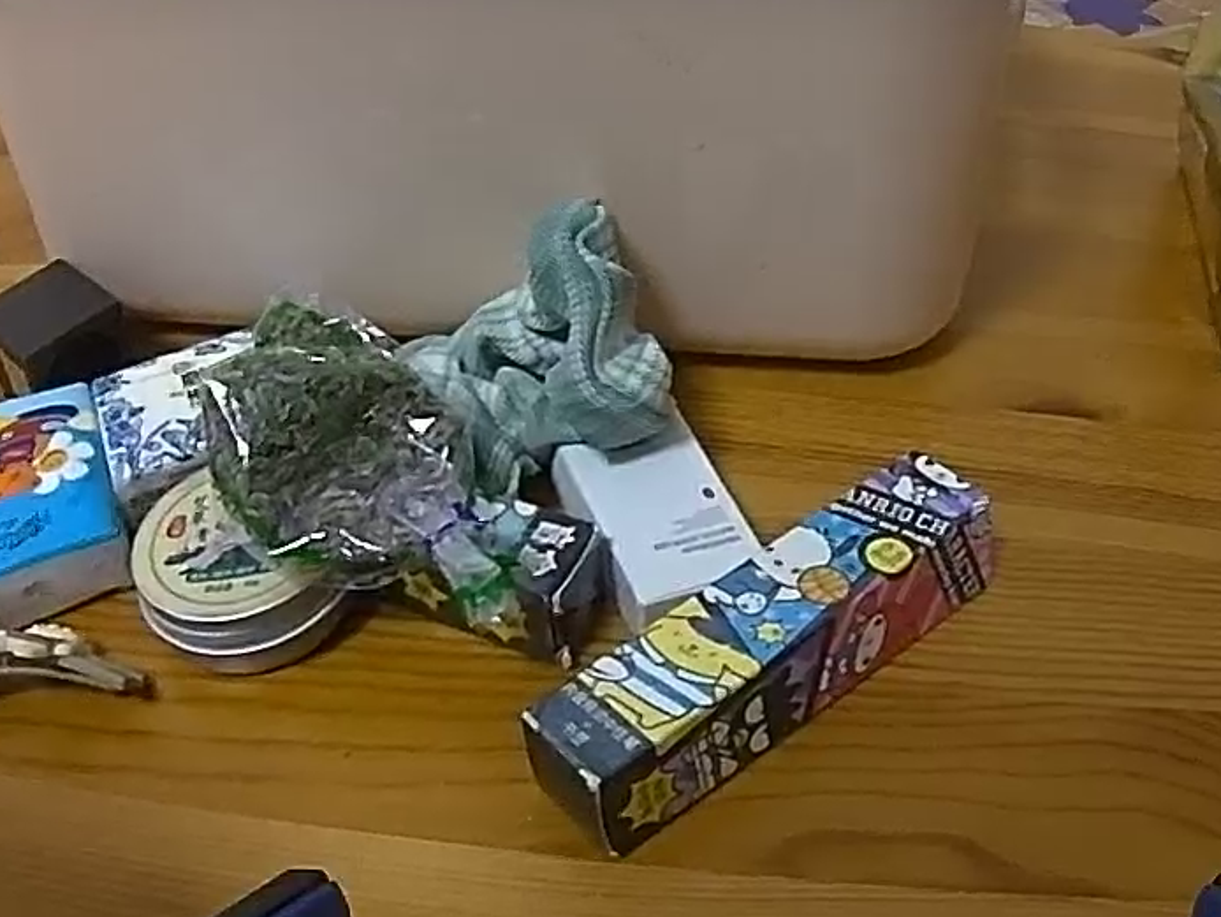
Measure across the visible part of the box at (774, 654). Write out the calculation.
Physical size ≈ 3.4 cm
Edge pixels: (720, 579), (817, 713)
Apparent size = sqrt((817 - 720)^2 + (713 - 579)^2) = 165 px
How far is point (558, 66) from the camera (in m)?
0.274
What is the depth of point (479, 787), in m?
0.257
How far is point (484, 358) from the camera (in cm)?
31.8
